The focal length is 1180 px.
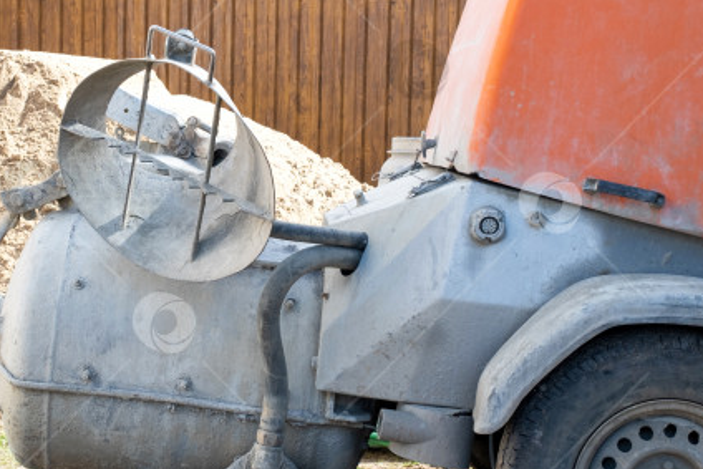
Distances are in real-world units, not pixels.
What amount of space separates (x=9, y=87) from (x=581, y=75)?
4.78m

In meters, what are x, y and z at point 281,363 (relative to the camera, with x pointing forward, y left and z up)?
(3.59, 0.21, -0.39)

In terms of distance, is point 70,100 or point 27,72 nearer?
point 70,100

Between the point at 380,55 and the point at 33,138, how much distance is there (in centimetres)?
466

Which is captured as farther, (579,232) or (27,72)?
(27,72)

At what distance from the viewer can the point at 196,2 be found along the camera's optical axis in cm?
1118

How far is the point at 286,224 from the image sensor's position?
3624 millimetres

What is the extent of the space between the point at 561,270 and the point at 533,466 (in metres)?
0.58

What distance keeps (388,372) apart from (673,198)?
993 millimetres

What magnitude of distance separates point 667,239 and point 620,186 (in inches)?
9.0

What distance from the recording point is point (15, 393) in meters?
3.81

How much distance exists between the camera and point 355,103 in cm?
1118

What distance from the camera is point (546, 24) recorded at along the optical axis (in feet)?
12.0

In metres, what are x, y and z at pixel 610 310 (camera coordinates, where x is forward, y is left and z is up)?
(3.36, -0.72, -0.21)

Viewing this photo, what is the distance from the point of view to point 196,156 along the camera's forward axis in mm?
4096

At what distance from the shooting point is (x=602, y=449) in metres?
3.53

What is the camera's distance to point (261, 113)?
1124 cm

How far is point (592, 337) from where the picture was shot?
342 centimetres

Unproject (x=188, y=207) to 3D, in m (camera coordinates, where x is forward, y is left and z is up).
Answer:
(3.82, 0.53, 0.09)

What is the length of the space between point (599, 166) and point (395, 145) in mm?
1513
